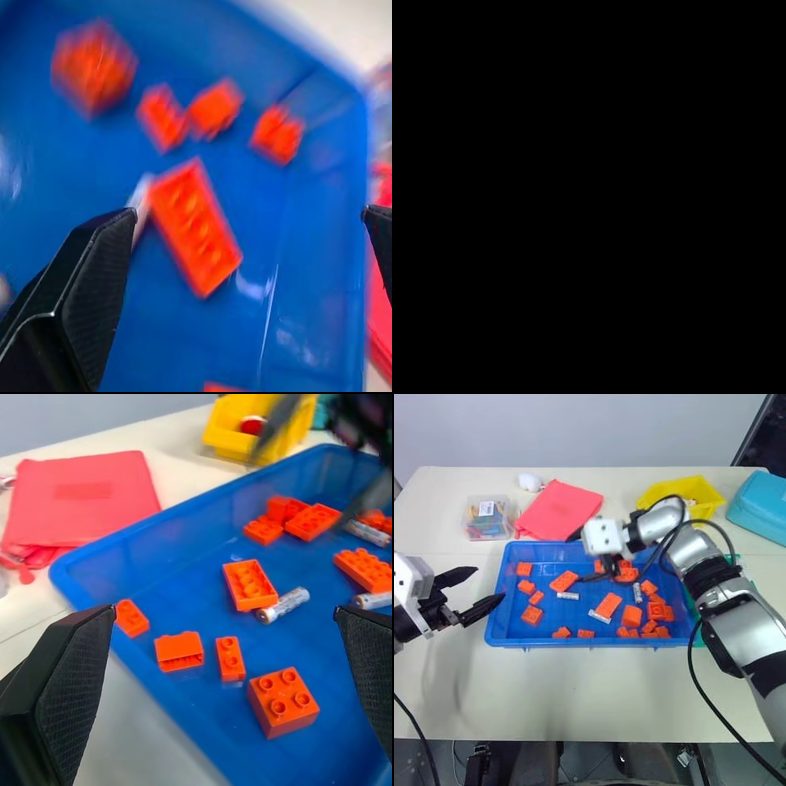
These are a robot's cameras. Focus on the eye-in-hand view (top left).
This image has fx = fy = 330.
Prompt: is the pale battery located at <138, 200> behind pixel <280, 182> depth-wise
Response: no

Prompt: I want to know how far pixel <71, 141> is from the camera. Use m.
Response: About 0.174 m.

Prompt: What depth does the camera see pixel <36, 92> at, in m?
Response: Roughly 0.173 m from the viewpoint.

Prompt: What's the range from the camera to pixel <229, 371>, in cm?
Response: Depth: 17.4 cm.

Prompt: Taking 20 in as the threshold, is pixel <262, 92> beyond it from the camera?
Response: no

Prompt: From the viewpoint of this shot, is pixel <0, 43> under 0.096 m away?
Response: no

